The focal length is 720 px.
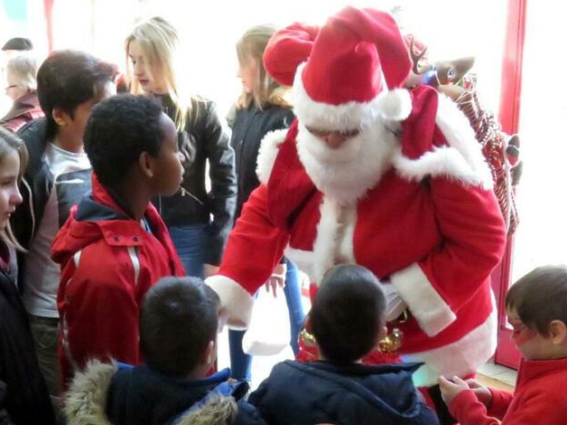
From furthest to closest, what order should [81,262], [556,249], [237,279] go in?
1. [556,249]
2. [237,279]
3. [81,262]

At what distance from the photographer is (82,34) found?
628 cm

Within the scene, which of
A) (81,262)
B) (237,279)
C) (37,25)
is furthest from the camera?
(37,25)

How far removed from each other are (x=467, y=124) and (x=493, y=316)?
438mm

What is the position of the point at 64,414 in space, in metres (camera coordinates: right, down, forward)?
(-0.39, 0.36, 1.26)

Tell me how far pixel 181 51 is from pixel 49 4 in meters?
4.62

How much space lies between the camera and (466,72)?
186 centimetres

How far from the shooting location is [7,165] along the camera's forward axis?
134 cm

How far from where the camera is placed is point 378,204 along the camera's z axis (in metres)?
1.49

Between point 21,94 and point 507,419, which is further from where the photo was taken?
point 21,94

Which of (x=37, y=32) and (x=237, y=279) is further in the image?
(x=37, y=32)

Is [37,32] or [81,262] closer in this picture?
[81,262]

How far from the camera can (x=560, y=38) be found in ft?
9.64

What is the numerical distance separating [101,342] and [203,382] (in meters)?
0.30

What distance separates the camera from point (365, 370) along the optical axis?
3.92 ft

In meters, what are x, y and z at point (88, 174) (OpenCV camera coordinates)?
(-0.49, -0.09, 1.80)

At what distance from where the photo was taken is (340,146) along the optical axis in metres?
1.44

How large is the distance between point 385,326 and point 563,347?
370mm

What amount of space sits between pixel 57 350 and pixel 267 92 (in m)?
1.27

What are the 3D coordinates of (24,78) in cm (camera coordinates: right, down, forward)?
(-123, -64, 344)

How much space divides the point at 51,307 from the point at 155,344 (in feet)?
2.25

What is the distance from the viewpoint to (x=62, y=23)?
6.40m

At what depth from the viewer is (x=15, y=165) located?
137 centimetres
